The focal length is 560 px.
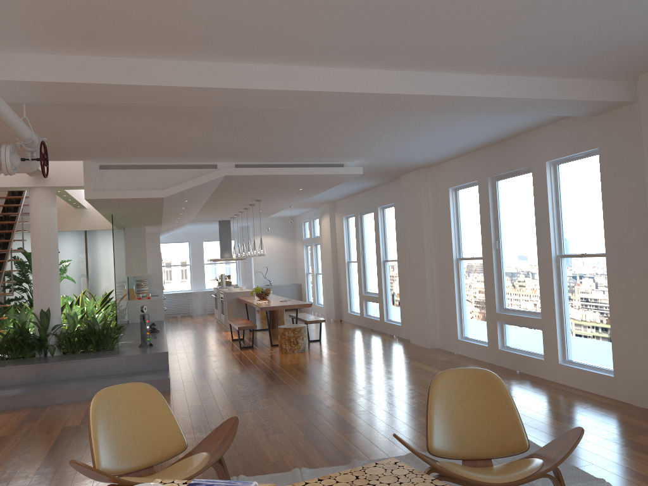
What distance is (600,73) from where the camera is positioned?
4475mm

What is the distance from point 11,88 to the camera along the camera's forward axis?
356 centimetres

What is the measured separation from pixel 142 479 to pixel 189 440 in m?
1.90

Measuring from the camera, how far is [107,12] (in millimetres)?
2961

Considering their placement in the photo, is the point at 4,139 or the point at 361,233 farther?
the point at 361,233

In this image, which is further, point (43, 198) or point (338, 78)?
point (43, 198)

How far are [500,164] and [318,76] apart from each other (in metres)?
3.48

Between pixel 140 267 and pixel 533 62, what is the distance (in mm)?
8920

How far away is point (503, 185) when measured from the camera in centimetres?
680

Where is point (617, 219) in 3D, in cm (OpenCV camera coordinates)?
(264, -21, 505)

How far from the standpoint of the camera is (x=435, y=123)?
553 centimetres

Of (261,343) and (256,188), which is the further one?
(261,343)

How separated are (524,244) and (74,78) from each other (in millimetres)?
4981

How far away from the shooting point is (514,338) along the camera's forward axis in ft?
22.1

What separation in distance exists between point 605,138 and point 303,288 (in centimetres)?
1169

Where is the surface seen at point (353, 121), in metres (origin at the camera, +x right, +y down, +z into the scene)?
(0.28, -1.14, 5.27)

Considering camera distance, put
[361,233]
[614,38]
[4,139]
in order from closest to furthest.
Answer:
[614,38] → [4,139] → [361,233]

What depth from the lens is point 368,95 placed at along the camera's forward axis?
4139mm

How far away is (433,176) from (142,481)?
6.46m

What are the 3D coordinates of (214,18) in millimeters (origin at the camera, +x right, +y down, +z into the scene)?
(-601, -1239, 3092)

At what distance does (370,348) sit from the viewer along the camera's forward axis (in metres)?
8.68

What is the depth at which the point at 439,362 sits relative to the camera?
731 cm

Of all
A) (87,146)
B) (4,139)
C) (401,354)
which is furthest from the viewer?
(401,354)
